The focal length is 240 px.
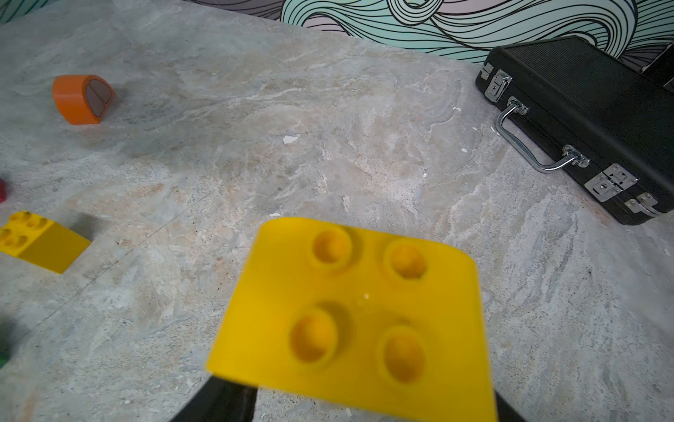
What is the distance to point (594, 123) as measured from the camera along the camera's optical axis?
299mm

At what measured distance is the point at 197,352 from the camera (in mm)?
191

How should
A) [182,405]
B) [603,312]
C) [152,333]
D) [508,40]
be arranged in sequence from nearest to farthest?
[182,405] < [152,333] < [603,312] < [508,40]

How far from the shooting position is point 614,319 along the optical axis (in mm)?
238

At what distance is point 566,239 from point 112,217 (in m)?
0.507

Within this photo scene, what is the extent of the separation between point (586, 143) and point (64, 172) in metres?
0.628

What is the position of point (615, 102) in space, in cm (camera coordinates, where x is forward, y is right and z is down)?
(33.0, 38.1, -13.8)

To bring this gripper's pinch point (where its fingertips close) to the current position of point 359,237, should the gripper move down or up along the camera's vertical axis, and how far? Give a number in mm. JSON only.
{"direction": "up", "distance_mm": 45}

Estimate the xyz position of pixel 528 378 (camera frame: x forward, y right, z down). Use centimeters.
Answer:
(20.3, 15.9, 13.6)

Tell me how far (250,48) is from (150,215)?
343 millimetres

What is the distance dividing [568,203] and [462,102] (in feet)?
0.693

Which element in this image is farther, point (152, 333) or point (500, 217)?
point (500, 217)

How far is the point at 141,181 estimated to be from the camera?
0.269 meters

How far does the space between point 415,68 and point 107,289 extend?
526mm

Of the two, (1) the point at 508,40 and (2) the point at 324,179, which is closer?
(2) the point at 324,179

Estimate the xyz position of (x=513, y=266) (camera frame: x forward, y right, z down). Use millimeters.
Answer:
(257, 184, 58)

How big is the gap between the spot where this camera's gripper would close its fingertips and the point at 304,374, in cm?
5.8

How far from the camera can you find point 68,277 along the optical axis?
0.210 m

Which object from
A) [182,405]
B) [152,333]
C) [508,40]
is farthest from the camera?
[508,40]

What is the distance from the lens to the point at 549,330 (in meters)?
0.226

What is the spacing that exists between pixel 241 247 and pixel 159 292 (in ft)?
0.249

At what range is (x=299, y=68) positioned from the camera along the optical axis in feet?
1.374

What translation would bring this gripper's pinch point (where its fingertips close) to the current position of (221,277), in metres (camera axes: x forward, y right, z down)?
(0.128, -0.115, 0.010)

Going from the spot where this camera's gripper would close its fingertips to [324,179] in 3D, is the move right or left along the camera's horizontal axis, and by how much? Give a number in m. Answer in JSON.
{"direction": "left", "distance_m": 0.023}

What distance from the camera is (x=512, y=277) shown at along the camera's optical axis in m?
0.250

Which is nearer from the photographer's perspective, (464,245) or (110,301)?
(110,301)

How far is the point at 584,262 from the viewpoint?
268 millimetres
